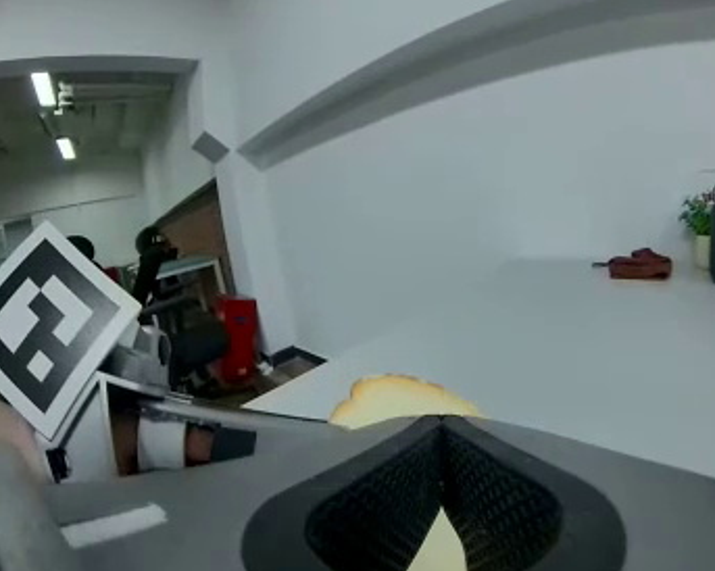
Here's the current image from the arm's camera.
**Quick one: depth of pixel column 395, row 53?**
83.2 cm

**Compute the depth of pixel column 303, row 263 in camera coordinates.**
181.0 cm

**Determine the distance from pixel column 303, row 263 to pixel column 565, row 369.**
161.1 cm

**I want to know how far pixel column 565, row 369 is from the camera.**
30.9 cm

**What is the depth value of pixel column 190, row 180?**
289.2 cm

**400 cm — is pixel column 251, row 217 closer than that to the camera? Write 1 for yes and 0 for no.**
1

